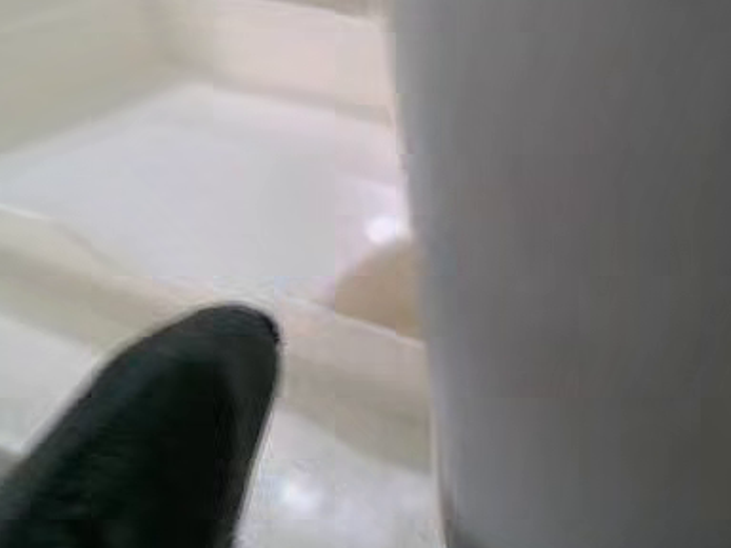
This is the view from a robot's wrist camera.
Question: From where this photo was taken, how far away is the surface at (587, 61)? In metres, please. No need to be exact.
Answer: About 0.03 metres.

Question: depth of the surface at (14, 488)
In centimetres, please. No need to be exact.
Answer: That's 7 centimetres.

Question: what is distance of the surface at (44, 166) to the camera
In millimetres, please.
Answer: About 260 millimetres from the camera.

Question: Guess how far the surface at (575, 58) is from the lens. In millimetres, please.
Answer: Looks like 35 millimetres.

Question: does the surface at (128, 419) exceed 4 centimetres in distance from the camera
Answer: Yes.

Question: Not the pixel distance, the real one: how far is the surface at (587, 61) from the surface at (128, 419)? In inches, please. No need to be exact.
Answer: About 2 inches, straight-line.

